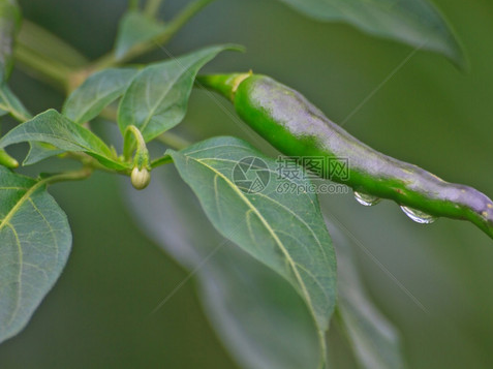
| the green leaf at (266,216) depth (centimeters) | 17 |
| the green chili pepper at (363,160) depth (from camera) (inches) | 7 |
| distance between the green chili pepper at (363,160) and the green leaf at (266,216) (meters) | 0.02 |
